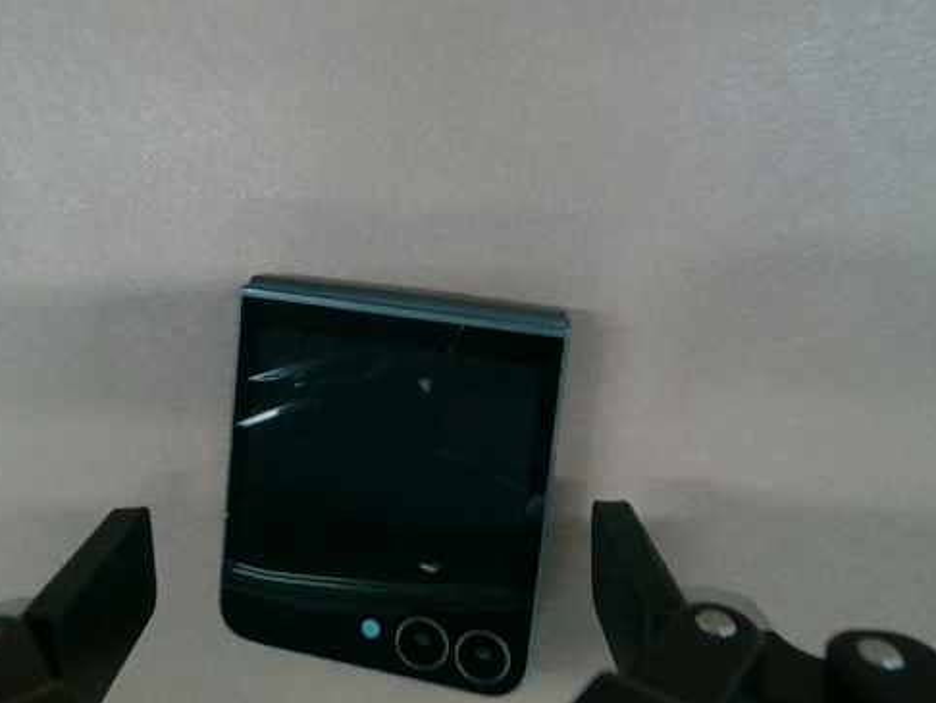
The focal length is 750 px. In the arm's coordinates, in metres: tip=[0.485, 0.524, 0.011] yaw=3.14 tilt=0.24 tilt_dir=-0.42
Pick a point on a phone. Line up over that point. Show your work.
Phone: pixel (390, 438)
Spot straight below the gripper: (373, 518)
Offset right in the picture ≈ 0.006 m
Offset up in the picture ≈ 0.020 m
Picture right, in the arm's axes = (cos(yaw), sin(yaw)) = (cos(3.14), sin(3.14)) = (-1.000, 0.002)
Picture up, in the arm's axes = (-sin(yaw), cos(yaw)) = (-0.002, -1.000)
Move = offset right · picture right + offset up · picture up = 0.006 · (-1.000, 0.002) + 0.020 · (-0.002, -1.000) = (-0.006, -0.020) m
Goal = tip + move = (0.485, 0.524) + (-0.006, -0.020) = (0.479, 0.504) m
Length of the move = √((-0.006)² + (-0.020)²) = 0.021 m
Already lined up (within 0.02 m)? 0.021 ≥ 0.02, so no
